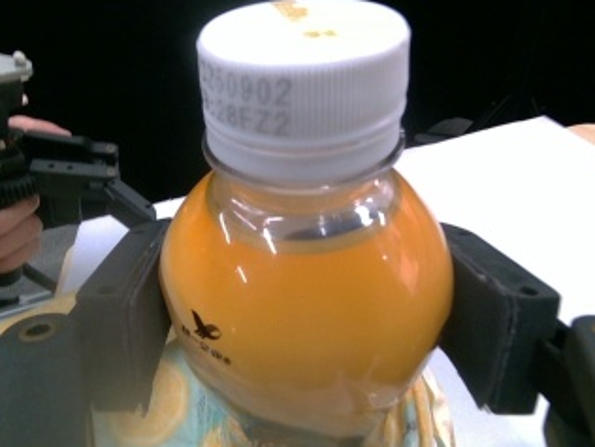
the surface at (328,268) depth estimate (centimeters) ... 6.3
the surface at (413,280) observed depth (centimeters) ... 7.1
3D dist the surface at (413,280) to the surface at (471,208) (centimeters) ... 32.0
